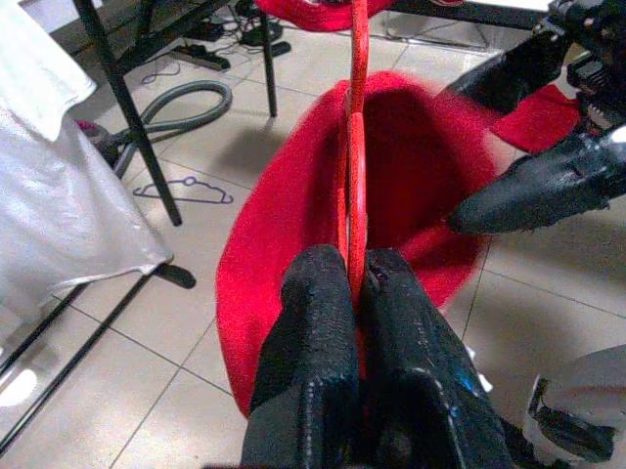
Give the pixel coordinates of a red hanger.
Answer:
(357, 147)

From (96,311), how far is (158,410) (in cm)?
31.2

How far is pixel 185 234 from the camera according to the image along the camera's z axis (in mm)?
1097

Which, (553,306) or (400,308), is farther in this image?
(553,306)

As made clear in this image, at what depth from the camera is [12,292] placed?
2.813 feet

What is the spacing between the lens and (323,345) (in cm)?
6.1

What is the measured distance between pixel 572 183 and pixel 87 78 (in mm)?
702

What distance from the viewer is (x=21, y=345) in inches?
36.13

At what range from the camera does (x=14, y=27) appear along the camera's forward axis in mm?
526

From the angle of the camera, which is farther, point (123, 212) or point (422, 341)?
point (123, 212)

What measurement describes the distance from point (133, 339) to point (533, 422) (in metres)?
0.821

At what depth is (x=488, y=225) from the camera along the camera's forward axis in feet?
0.461

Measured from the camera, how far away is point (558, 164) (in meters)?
0.137

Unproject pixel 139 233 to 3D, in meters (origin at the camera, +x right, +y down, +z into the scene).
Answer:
(-0.402, -0.002, 0.896)

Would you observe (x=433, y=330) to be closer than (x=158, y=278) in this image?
Yes

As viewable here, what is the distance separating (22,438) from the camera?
80.7cm

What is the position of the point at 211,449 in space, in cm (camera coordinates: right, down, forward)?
(-20.8, 43.2, 78.4)

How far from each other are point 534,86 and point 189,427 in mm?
852
